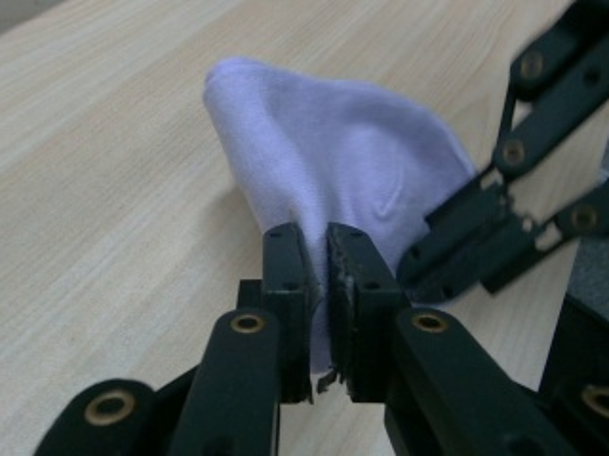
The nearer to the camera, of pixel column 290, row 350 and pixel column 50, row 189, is pixel column 290, row 350.
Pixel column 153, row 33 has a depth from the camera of 183 mm.
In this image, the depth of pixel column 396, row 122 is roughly 146 mm.
